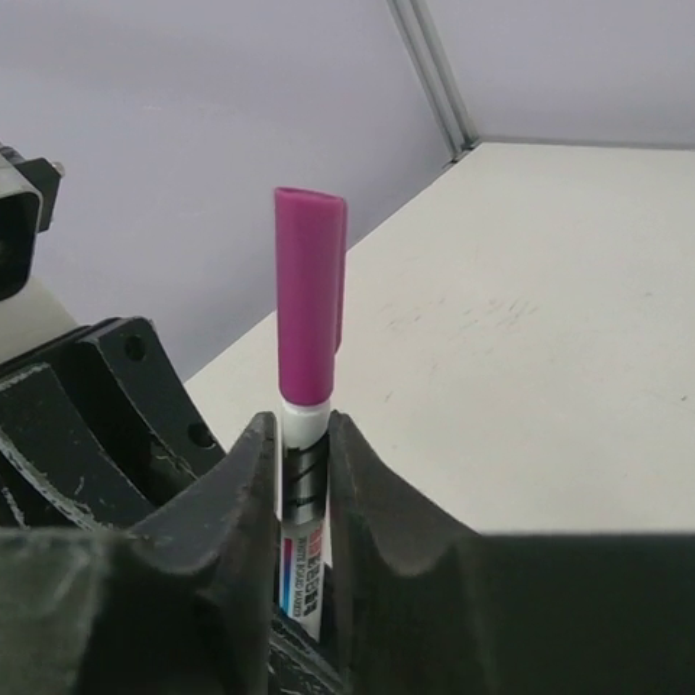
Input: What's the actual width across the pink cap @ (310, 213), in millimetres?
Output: My estimate is 11 millimetres.
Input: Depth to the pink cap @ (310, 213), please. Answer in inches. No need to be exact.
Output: I'd say 4 inches.
